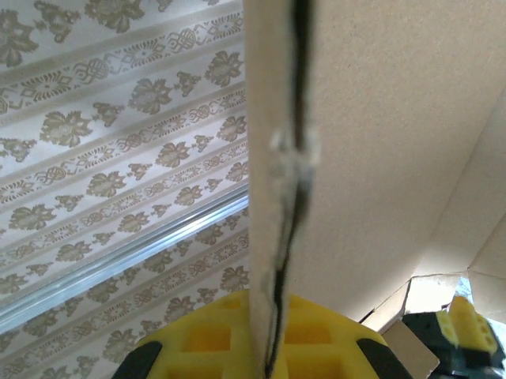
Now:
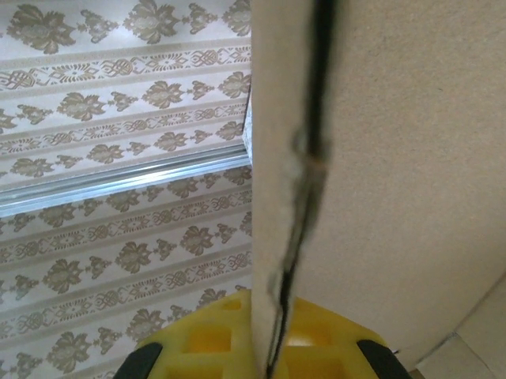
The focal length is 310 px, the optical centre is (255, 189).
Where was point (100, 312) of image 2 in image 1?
hidden
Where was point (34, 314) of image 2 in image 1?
hidden
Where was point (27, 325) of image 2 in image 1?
hidden
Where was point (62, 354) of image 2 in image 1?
out of view
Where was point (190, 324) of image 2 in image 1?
on the gripper
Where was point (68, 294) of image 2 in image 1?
hidden
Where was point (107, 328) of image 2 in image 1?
hidden
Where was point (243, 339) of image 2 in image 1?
on the gripper
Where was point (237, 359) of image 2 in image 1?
on the gripper
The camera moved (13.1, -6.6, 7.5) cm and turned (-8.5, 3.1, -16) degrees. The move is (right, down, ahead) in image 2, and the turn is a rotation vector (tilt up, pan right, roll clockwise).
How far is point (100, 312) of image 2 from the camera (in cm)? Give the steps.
Same point in image 1: hidden, so can't triangulate
Depth ≈ 59.0 cm
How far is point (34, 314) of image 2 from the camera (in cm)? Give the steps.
Same point in image 1: hidden, so can't triangulate
Depth ≈ 57.2 cm
